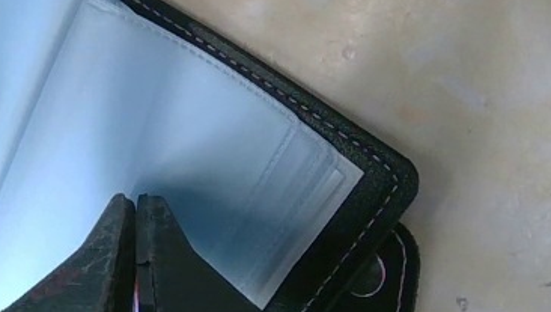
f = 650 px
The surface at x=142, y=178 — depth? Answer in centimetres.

It's 15cm away.

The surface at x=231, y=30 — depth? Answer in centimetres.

It's 14cm away.

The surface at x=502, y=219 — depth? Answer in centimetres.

It's 13cm away.

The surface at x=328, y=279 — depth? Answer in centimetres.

It's 14cm away.

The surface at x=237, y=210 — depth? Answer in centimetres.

It's 14cm away.

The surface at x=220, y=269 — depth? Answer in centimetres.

It's 15cm away.

